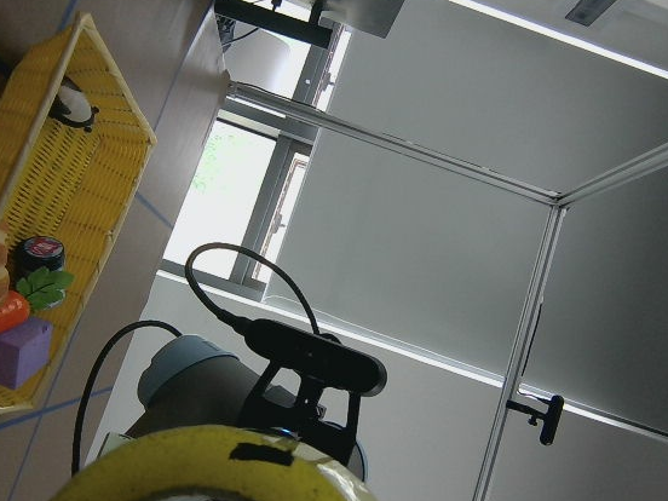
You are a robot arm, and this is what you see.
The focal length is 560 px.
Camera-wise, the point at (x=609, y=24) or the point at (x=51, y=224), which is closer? the point at (x=51, y=224)
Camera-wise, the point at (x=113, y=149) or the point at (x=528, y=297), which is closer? the point at (x=113, y=149)
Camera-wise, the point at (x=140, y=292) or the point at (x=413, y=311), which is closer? the point at (x=140, y=292)
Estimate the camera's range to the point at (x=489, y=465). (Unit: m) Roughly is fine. 1.4 meters
